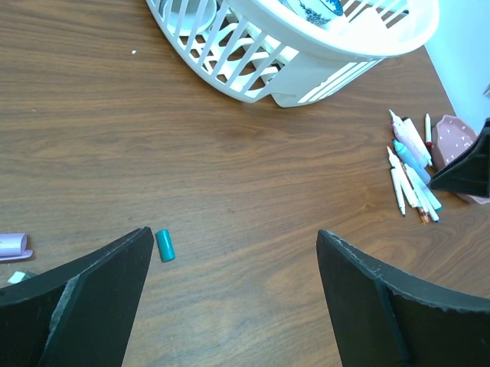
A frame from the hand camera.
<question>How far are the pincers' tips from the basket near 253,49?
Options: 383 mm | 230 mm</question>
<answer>230 mm</answer>
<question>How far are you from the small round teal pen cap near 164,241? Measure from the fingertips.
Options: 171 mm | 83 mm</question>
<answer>171 mm</answer>
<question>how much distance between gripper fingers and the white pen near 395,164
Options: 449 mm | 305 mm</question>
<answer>449 mm</answer>
